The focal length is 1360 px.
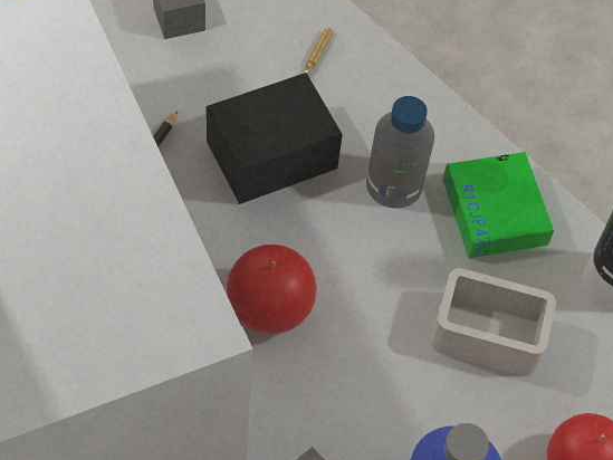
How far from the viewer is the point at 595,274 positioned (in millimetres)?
1182

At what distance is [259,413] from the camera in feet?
3.715

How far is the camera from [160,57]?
1.320 meters

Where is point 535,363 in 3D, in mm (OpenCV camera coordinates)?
(193, 112, 1144)

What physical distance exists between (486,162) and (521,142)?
3.196 ft

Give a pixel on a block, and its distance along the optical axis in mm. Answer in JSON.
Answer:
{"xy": [179, 5], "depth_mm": 1302}

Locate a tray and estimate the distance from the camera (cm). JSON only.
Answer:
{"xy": [494, 322], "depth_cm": 118.7}

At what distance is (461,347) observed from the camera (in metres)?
1.153

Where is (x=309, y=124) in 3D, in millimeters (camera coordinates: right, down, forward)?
(3, -94, 1219)

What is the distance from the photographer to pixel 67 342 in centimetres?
81.0

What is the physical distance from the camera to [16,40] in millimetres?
925

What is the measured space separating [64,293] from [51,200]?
0.221 feet

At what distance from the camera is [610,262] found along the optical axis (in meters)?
1.151

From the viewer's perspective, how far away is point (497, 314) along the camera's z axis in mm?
1191

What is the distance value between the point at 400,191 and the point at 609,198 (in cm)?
101.2

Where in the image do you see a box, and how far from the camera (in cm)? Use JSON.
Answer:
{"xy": [497, 204], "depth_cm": 122.3}
